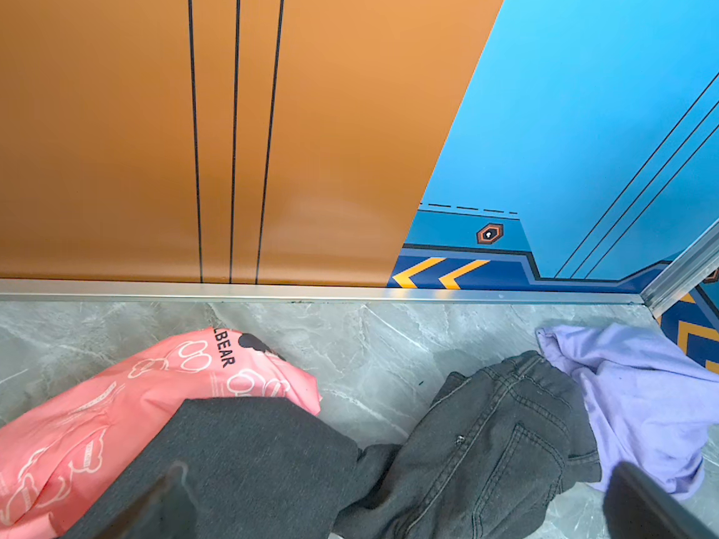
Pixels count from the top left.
**Question:** If we only count the gripper's forward direction, how far is the dark grey denim garment at (501,443) from the fingertips (mm)?
**Answer:** 254 mm.

**Question:** what sideways move puts the gripper in line with the dark grey denim garment at (501,443) (mm)?
**Answer:** 104 mm to the right.

